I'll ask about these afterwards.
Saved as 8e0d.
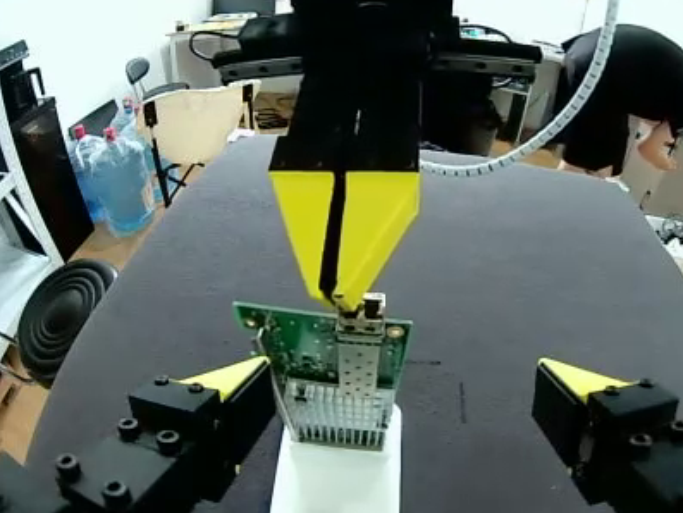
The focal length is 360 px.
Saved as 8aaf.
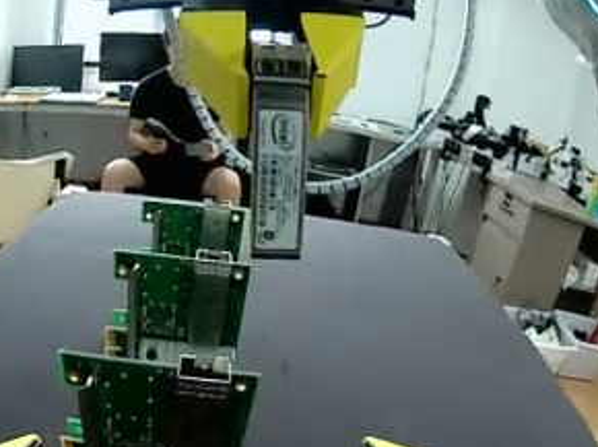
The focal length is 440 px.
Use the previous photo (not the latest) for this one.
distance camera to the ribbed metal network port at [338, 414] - 17 centimeters
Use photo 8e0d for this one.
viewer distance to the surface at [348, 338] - 13 centimeters
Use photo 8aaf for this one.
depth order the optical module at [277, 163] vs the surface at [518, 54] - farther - the surface at [518, 54]
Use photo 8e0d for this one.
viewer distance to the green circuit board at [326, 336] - 13 centimeters
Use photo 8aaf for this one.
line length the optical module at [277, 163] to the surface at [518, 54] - 338 centimeters
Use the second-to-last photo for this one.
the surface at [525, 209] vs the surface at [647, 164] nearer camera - the surface at [525, 209]
